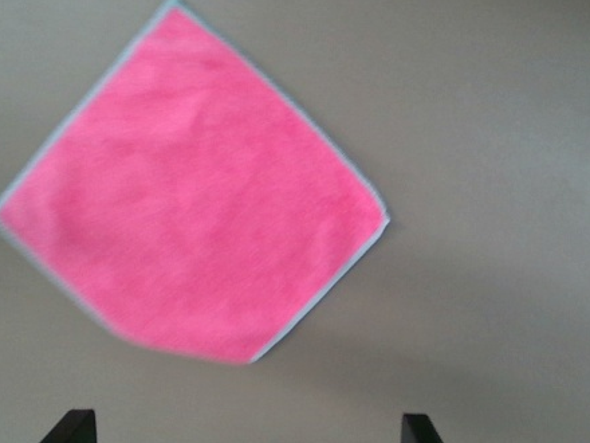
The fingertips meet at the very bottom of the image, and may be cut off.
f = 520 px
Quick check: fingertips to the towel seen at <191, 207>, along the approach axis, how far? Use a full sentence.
The approach depth from the fingertips to the towel seen at <191, 207> is about 26.1 centimeters.

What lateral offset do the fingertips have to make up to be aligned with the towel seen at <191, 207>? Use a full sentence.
I need to move sideways to line up with the towel seen at <191, 207>, and the move is 6.4 centimeters to the left.

